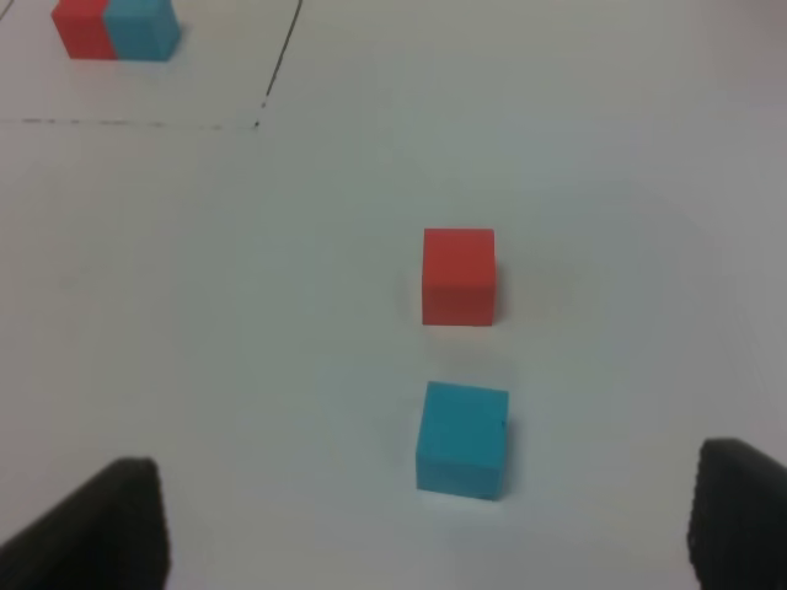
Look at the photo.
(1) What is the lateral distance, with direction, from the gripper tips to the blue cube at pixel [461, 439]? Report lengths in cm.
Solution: Right 2.8 centimetres
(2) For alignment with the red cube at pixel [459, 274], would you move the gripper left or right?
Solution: Right
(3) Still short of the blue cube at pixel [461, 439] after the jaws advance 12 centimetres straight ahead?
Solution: Yes
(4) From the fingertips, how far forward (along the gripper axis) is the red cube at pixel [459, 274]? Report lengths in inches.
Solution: About 10.6 inches
